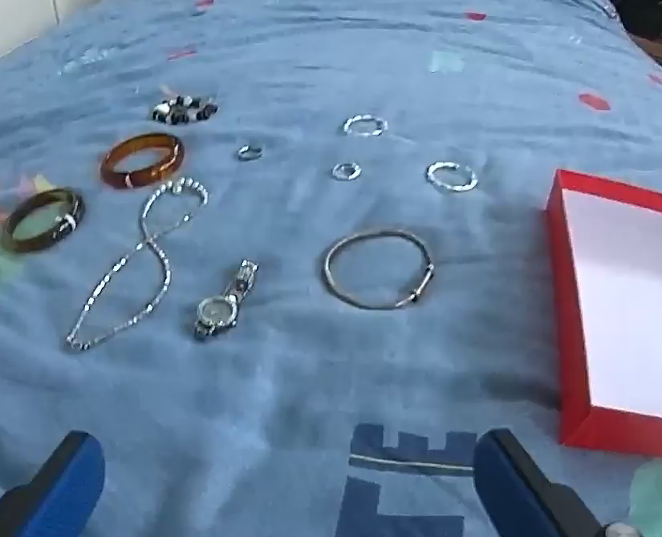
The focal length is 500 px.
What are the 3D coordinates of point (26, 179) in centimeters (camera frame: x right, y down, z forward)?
(-28.4, -8.9, 39.5)

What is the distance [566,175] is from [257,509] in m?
0.30

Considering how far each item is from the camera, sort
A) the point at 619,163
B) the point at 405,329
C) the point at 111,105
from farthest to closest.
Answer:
the point at 111,105, the point at 619,163, the point at 405,329

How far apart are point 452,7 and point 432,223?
73.1cm

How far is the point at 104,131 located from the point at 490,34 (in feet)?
2.01

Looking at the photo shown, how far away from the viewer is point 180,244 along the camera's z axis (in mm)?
326

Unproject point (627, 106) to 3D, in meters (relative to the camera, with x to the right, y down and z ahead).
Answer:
(0.396, -0.219, 0.545)

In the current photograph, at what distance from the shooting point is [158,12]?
0.83 meters

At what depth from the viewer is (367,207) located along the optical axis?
34.8 cm

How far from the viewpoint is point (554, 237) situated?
1.017 feet

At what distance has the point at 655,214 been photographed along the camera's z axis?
32.4cm

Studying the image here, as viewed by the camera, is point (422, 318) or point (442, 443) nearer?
point (442, 443)

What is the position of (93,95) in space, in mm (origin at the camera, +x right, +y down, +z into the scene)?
(-281, -213, 520)

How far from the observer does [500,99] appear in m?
0.51

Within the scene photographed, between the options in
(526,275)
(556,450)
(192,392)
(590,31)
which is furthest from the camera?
(590,31)

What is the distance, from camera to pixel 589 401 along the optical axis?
195 mm

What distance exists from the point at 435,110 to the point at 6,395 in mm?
443

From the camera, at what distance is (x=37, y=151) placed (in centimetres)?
43.0

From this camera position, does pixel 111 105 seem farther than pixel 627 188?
Yes

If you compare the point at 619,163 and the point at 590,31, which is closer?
the point at 619,163

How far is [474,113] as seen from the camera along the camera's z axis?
473 mm

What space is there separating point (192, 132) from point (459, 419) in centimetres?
34.7

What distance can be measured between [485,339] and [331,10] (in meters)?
0.71
